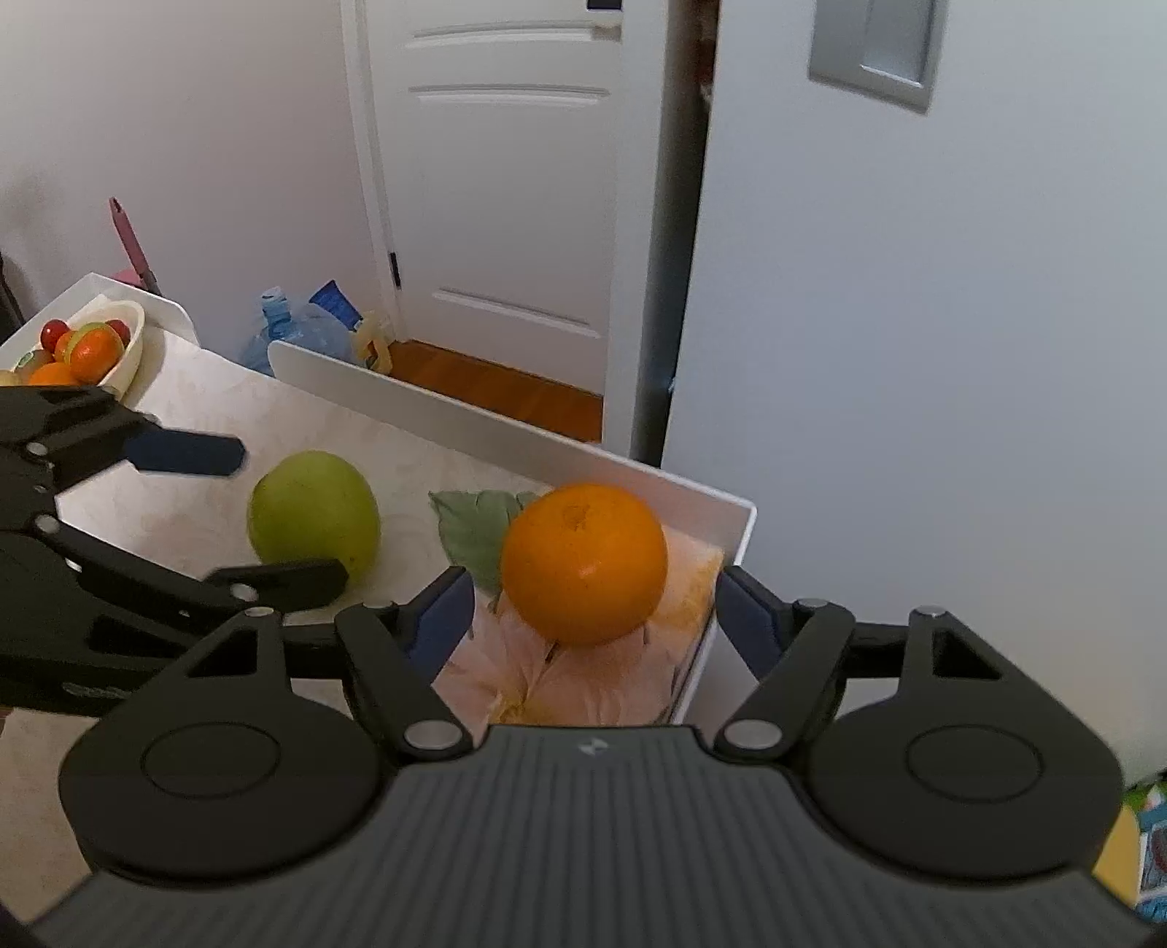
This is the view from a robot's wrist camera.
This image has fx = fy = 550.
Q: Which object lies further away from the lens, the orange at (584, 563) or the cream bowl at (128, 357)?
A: the cream bowl
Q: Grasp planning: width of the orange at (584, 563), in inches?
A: 2.3 inches
